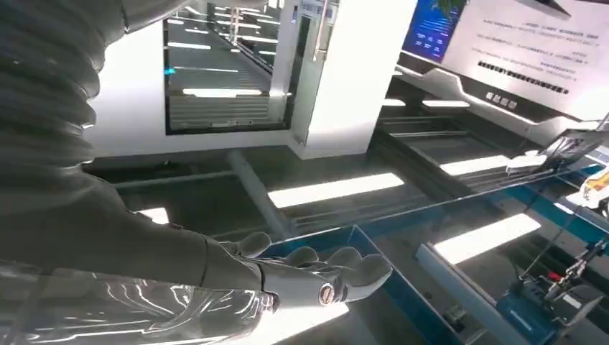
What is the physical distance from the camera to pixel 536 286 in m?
1.683
